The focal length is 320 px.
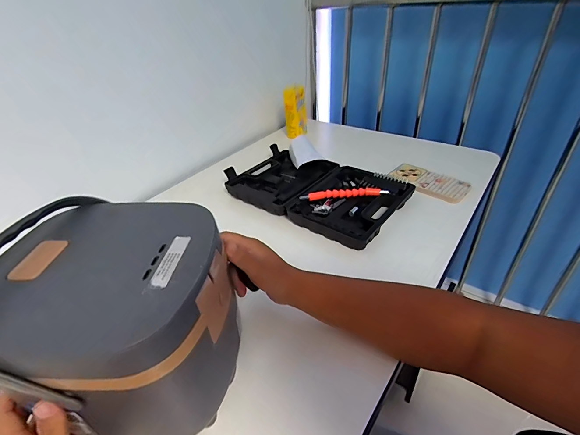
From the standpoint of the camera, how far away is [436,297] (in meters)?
0.378

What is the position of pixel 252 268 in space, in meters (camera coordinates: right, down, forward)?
(-0.042, 0.056, 0.362)

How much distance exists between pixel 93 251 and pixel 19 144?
24.98 inches

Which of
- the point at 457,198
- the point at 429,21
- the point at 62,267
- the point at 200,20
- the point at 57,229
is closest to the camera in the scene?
the point at 62,267

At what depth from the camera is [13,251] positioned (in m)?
0.301

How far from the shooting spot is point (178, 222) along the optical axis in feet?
1.045

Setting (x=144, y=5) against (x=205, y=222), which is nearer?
(x=205, y=222)

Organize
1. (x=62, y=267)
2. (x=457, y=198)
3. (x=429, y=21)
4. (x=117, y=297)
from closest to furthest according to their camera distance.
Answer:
(x=117, y=297) → (x=62, y=267) → (x=457, y=198) → (x=429, y=21)

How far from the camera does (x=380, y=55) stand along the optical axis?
1.031 metres

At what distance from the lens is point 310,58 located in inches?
43.32

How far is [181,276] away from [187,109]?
99.5 centimetres

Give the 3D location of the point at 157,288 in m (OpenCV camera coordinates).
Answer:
(-0.104, 0.056, 0.253)

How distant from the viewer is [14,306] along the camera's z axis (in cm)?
24.6

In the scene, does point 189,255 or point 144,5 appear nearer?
point 189,255

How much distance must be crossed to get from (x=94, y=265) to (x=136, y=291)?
0.056 meters

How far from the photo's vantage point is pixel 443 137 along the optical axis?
1542 mm

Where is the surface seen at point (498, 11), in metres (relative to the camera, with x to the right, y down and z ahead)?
(0.511, -0.504, 0.796)

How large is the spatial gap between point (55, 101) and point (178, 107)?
36.6 cm

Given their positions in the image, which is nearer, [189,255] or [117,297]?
[117,297]

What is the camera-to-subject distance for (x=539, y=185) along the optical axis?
1.176 meters

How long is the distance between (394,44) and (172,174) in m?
0.852

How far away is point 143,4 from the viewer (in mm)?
1054

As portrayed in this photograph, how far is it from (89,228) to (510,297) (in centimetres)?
140.3
